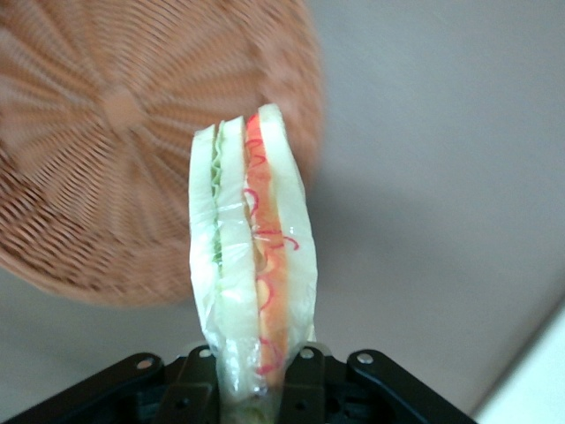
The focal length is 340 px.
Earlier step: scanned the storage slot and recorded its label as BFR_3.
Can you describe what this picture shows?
A black gripper holds a plastic-wrapped sandwich over a pale grey surface, with a round brown wicker basket lying nearby.
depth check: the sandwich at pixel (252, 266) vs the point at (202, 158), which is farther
point at (202, 158)
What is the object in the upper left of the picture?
A round woven wicker basket
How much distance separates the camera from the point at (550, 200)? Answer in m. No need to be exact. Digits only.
0.27
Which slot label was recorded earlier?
BFR_3
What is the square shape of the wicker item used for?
It's round, not square.
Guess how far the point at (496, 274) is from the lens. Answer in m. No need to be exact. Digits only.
0.29
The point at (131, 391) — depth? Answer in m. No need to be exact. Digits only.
0.10
